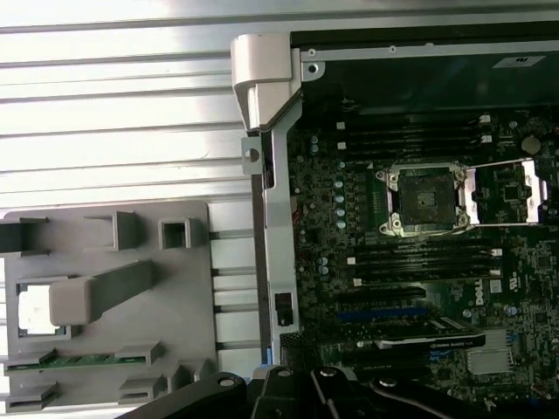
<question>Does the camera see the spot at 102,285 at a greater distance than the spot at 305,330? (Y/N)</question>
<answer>N</answer>
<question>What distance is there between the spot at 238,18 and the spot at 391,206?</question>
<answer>The distance separating the spot at 238,18 and the spot at 391,206 is roughly 26.6cm.</answer>
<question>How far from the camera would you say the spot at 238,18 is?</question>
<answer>From where the picture was taken, the spot at 238,18 is about 38.3cm away.</answer>
